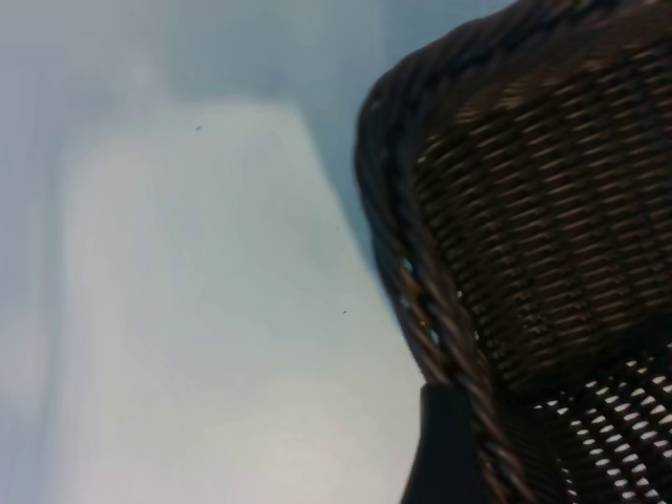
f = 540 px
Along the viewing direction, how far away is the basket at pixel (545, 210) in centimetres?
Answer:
27.3
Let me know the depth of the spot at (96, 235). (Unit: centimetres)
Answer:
26.1
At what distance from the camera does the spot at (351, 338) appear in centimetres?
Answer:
28.2
